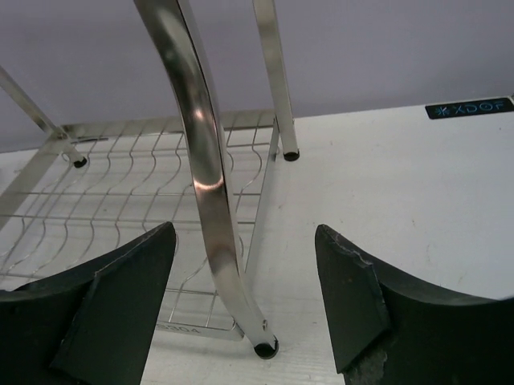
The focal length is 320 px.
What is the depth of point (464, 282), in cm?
29.9
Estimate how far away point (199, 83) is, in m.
0.14
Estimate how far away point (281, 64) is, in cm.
33.3
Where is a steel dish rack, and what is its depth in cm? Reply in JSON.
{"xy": [100, 184], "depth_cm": 51.4}
